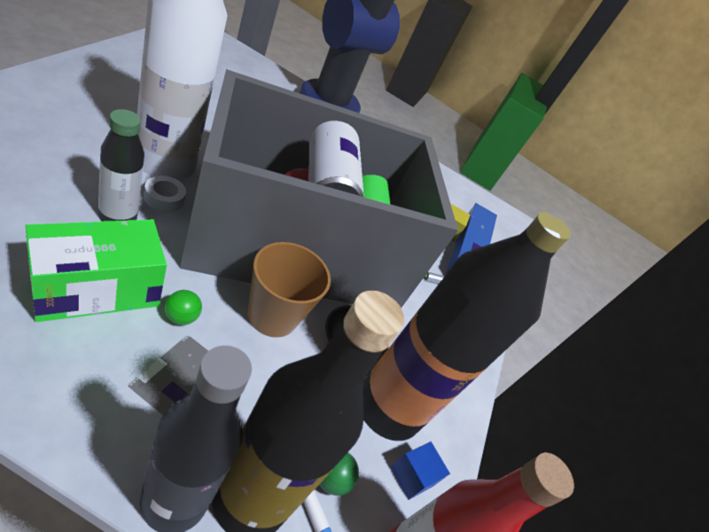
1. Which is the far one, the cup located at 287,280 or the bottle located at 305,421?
The cup.
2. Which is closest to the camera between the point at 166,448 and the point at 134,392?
The point at 166,448.
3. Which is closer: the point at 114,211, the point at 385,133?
The point at 114,211.
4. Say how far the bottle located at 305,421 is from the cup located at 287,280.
32.6 centimeters.
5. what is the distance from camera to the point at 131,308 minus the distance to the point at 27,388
9.0 centimeters.
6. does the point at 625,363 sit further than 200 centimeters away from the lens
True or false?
False.
